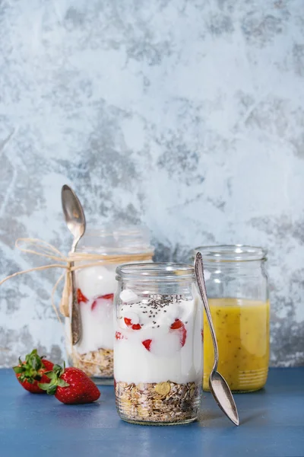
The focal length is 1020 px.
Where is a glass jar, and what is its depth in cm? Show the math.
Location: (158, 343)
Opposite edges: (156, 264), (158, 424)
Span in the image = sqrt((158 - 156)**2 + (424 - 264)**2) = 160 px
True span ~ 11.8 cm
Distance = focal length * true span / span in the image = 1020 * 11.8 / 160 = 75.2 cm
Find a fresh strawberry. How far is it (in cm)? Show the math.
Location: (71, 386)
Opposite edges: (46, 375), (99, 395)
Span in the image = sqrt((99 - 46)**2 + (395 - 375)**2) = 57 px
True span ~ 4.5 cm
Distance = focal length * true span / span in the image = 1020 * 4.5 / 57 = 80.5 cm
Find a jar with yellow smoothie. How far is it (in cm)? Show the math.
Location: (237, 315)
Opposite edges: (232, 245), (242, 391)
Span in the image = sqrt((242 - 232)**2 + (391 - 245)**2) = 146 px
True span ~ 12.3 cm
Distance = focal length * true span / span in the image = 1020 * 12.3 / 146 = 85.9 cm
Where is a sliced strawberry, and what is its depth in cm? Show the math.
Location: (181, 329)
Opposite edges: (175, 319), (184, 344)
Span in the image = sqrt((184 - 175)**2 + (344 - 319)**2) = 27 px
True span ~ 2.0 cm
Distance = focal length * true span / span in the image = 1020 * 2.0 / 27 = 75.6 cm
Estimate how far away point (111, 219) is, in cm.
94.7
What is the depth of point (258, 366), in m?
0.861
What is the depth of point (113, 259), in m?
0.877
